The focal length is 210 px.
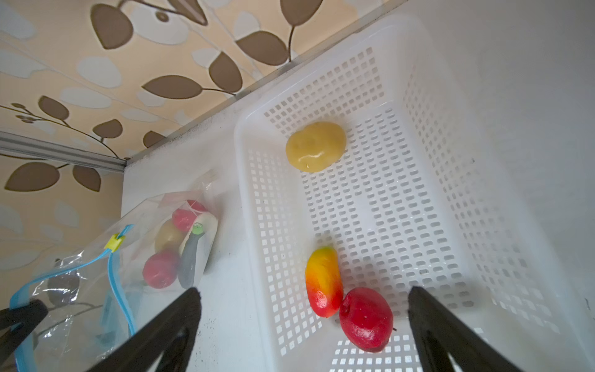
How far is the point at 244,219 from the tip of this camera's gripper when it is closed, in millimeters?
192

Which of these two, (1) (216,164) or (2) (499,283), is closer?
(2) (499,283)

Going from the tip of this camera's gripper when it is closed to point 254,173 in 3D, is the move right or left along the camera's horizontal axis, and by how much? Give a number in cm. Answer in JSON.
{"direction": "left", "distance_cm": 7.2}

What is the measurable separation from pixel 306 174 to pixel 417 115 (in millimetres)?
182

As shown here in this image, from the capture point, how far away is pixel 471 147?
179 mm

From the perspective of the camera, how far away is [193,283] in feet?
1.315

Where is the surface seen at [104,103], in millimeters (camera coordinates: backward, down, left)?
(-472, -164, 457)

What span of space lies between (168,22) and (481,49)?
0.468m

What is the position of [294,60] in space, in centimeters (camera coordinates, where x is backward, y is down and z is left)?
(-44.5, -24.0, 2.3)

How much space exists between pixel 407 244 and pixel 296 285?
0.514 ft

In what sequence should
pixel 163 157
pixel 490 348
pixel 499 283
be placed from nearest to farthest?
pixel 490 348, pixel 499 283, pixel 163 157

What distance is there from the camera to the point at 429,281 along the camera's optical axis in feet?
0.842

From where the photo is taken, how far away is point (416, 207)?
0.904 ft

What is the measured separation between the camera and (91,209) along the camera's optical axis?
63.4 centimetres

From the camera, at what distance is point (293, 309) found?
0.266 meters

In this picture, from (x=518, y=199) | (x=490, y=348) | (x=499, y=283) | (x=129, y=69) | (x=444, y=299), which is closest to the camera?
(x=490, y=348)

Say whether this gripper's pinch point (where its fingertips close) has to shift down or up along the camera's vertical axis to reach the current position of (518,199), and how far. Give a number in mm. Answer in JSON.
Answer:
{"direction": "up", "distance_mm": 37}

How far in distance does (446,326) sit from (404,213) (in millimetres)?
226

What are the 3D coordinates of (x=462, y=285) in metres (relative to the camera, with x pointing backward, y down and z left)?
(-0.241, 0.114, -0.182)

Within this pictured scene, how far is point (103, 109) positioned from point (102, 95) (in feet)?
0.177

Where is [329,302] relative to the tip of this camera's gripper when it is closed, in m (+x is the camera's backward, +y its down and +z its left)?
(-0.168, 0.093, -0.032)

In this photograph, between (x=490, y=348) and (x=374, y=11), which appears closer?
(x=490, y=348)

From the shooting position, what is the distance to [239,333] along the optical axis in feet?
1.227

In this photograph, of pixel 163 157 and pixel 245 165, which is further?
pixel 163 157

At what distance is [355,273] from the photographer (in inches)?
11.66

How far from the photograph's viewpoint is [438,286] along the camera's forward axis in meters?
0.251

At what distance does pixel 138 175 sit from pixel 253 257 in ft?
1.936
